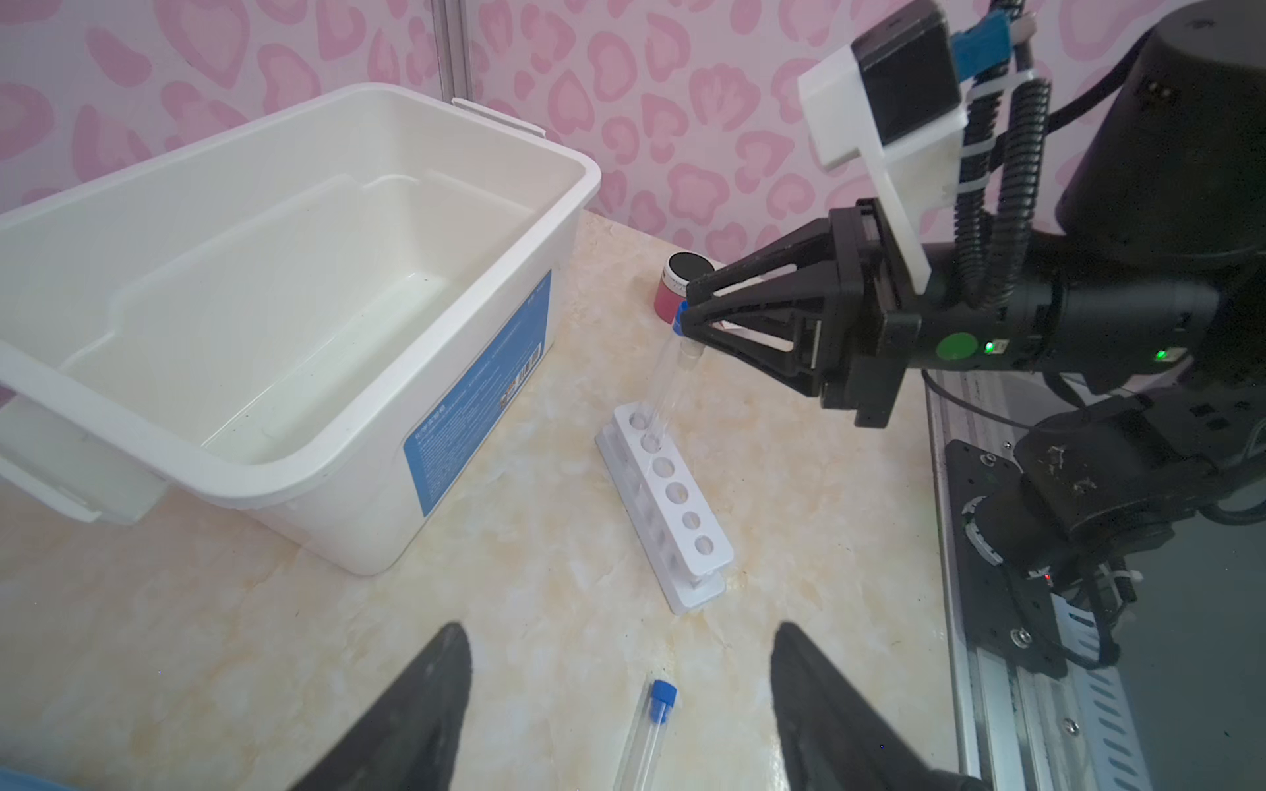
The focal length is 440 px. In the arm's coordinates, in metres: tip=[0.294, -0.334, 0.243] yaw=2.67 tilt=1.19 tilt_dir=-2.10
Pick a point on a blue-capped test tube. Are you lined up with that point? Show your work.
Blue-capped test tube: pixel (648, 729)
Spot straight below the gripper: (558, 754)
Error right in the image: about 0.056 m
Error up in the image: about 0.012 m
Image right, in the arm's axes = (cos(yaw), sin(yaw)) = (cos(2.67), sin(2.67)) = (-0.891, 0.454)
Image up, in the arm's axes = (-sin(yaw), cos(yaw)) = (-0.454, -0.891)
Move = error right * image right + error up * image up = 0.056 * (-0.891, 0.454) + 0.012 * (-0.454, -0.891) = (-0.055, 0.015) m
Target = tip + move = (0.294, -0.334) + (-0.055, 0.015) = (0.239, -0.319) m
Distance to move = sqrt((-0.055)^2 + 0.015^2) = 0.057 m
Lined up (within 0.02 m)? 0.057 >= 0.02, so no
